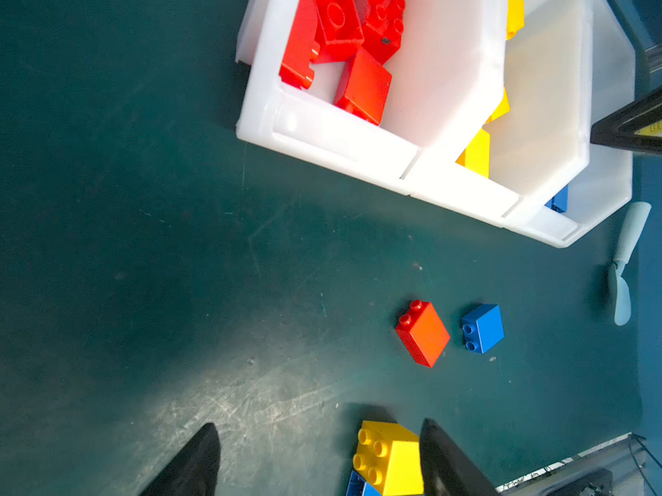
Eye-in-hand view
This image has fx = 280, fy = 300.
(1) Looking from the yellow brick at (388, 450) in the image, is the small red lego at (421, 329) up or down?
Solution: up
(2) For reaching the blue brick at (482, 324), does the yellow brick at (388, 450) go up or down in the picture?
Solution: up
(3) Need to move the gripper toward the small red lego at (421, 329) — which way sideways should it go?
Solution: right
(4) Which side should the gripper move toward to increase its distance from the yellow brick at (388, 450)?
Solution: left
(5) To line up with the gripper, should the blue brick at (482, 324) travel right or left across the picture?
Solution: left
